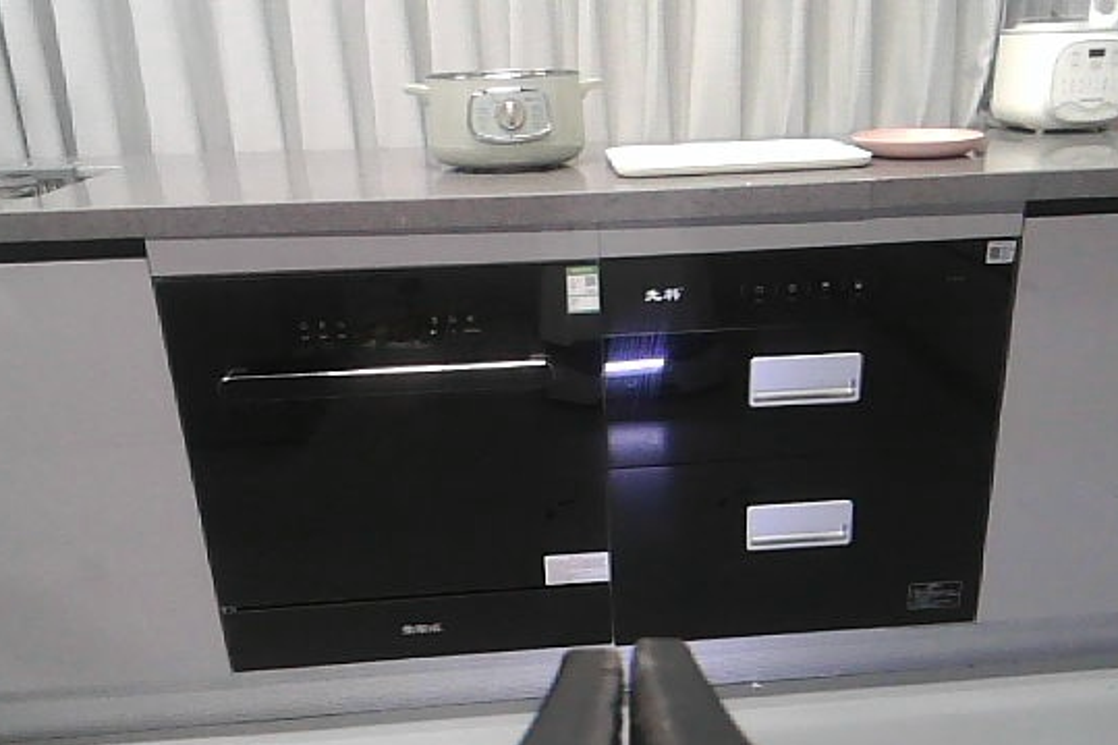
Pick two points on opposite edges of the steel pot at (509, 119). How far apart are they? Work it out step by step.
Actual span ~ 23.8 cm
Endpoints: (425, 123), (581, 117)
Span in pixels = sqrt((581 - 425)**2 + (123 - 117)**2) = 156 px
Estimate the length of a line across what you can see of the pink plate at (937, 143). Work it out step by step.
Actual span ~ 18.9 cm
Endpoints: (853, 143), (984, 143)
Span in pixels = 984 - 853 = 131 px
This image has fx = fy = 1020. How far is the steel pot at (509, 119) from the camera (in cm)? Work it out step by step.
Depth = focal length * actual span / span in pixels = 1020 * 23.8 / 156 = 155.6 cm
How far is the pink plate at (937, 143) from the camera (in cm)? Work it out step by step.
Depth = focal length * actual span / span in pixels = 1020 * 18.9 / 131 = 147.2 cm
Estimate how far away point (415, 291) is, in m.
1.377
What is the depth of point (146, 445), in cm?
143.3
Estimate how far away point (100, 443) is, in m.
1.429
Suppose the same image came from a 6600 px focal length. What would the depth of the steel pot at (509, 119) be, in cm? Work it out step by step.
Depth = focal length * actual span / span in pixels = 6600 * 23.8 / 156 = 1006.9 cm
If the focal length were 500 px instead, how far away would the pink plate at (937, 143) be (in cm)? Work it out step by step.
Depth = focal length * actual span / span in pixels = 500 * 18.9 / 131 = 72.1 cm
